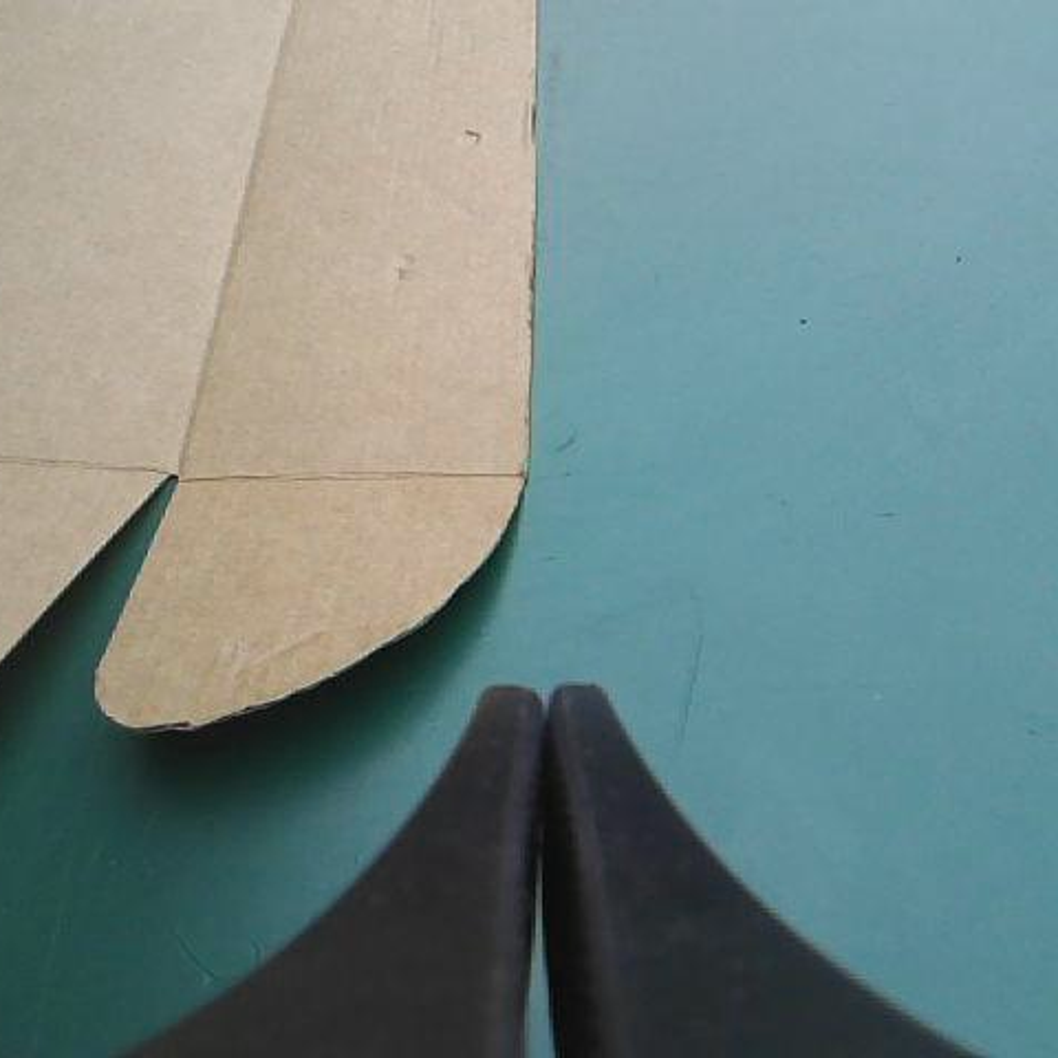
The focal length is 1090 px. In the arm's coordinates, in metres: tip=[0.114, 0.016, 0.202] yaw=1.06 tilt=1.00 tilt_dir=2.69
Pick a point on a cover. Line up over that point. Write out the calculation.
Cover: pixel (378, 287)
Going straight down, the gripper lands at: (580, 998)
Gap right in the picture ≈ -0.060 m
Gap up in the picture ≈ 0.205 m
Picture right, in the arm's axes = (cos(yaw), sin(yaw)) = (cos(1.06), sin(1.06)) = (0.489, 0.872)
Picture up, in the arm's axes = (-sin(yaw), cos(yaw)) = (-0.872, 0.489)
Move = gap right × picture right + gap up × picture up = -0.060 × (0.489, 0.872) + 0.205 × (-0.872, 0.489) = (-0.208, 0.048) m
Target = tip + move = (0.114, 0.016) + (-0.208, 0.048) = (-0.094, 0.064) m
Distance to move = √((-0.208)² + 0.048²) = 0.213 m
Lined up already (within 0.02 m)? 0.213 ≥ 0.02, so no
